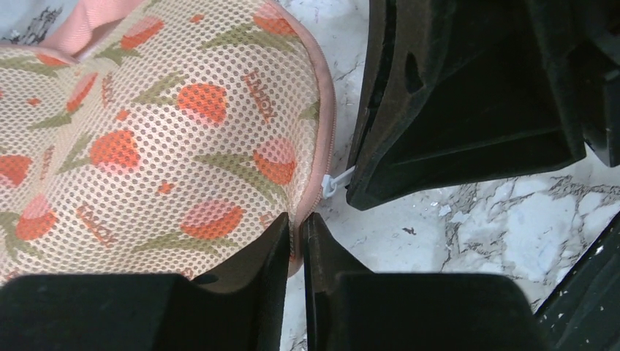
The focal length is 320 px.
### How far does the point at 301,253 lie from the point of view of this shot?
0.139 metres

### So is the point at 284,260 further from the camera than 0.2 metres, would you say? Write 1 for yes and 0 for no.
0

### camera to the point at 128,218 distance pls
0.144 metres

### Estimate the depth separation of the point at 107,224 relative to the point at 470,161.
0.033 metres

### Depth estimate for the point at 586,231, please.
0.197 metres

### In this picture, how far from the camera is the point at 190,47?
0.141 metres

